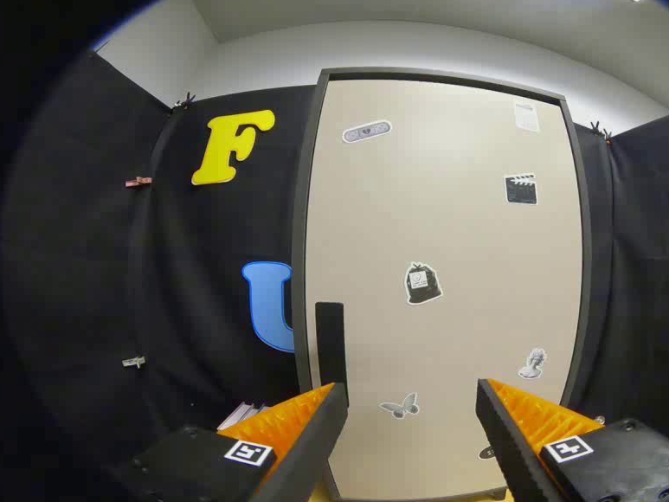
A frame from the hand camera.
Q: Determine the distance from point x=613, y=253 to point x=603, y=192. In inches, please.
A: Around 11.7 in.
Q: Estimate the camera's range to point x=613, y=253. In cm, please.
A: Point x=613, y=253 sits about 68.8 cm away.
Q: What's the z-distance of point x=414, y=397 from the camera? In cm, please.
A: About 28.2 cm.
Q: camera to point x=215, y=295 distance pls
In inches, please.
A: 32.0 in, roughly.
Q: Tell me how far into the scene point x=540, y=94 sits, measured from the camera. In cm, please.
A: Estimated at 26.5 cm.
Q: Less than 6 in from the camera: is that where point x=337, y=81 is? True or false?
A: False.
